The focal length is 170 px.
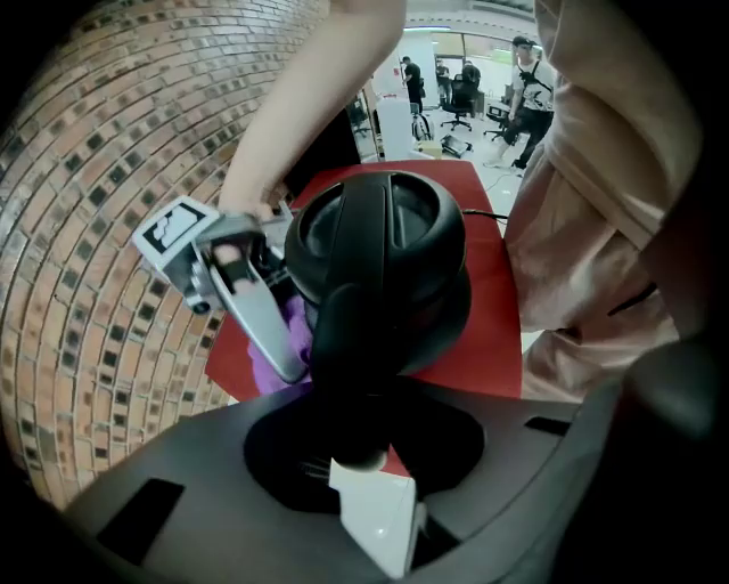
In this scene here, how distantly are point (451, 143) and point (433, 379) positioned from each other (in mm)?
3201

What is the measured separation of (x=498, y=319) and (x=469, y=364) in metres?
0.088

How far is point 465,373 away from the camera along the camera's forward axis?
0.205 m

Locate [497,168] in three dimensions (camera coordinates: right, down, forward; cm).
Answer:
(192.3, -163.2, 171.2)

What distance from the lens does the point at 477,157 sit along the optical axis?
1.901m

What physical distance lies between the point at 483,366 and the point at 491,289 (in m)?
0.132

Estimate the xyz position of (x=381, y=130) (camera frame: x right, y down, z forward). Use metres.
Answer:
(0.203, -1.399, 1.229)

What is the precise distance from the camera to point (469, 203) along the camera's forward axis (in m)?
0.361

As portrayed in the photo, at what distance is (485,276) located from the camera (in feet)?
0.874

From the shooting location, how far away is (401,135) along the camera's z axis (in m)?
1.237

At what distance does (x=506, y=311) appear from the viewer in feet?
0.750

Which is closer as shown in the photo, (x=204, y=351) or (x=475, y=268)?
(x=475, y=268)

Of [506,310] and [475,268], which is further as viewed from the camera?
[475,268]

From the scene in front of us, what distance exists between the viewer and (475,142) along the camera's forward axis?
7.182 feet

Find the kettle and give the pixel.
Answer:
[381,244]

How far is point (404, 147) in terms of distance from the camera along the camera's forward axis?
133.8cm

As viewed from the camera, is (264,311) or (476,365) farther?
(476,365)

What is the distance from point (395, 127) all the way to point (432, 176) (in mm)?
1297
